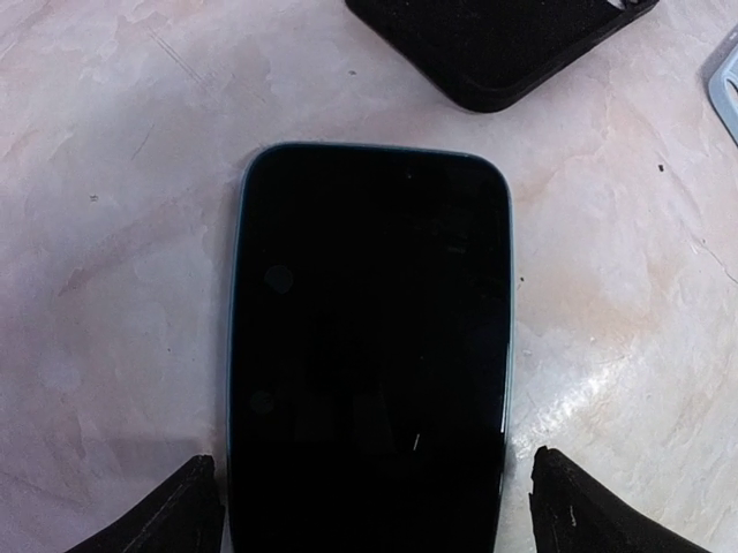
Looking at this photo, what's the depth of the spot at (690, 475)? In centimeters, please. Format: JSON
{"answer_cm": 10.8}

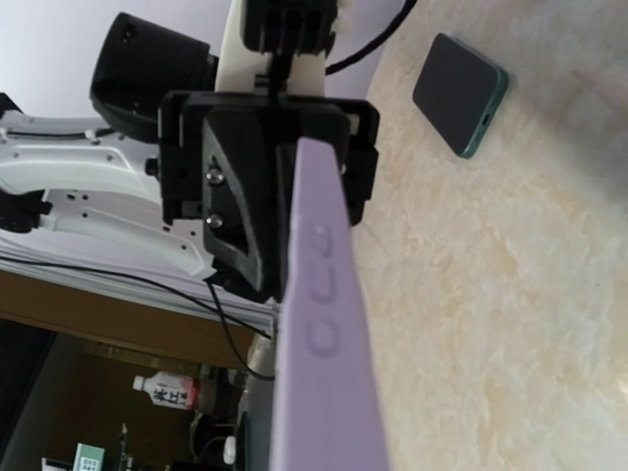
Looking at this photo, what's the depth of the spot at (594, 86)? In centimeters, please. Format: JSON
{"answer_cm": 23.8}

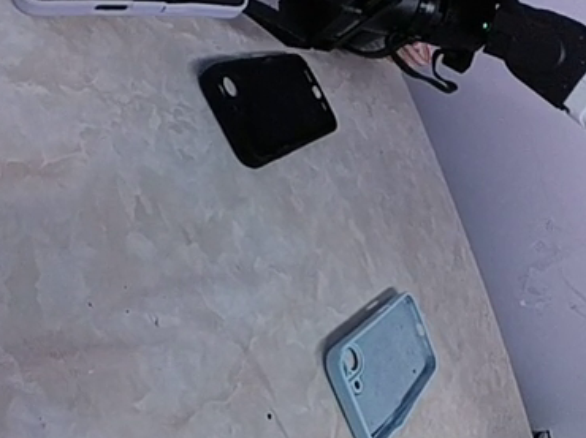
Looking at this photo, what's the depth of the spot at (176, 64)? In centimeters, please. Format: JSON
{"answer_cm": 34.4}

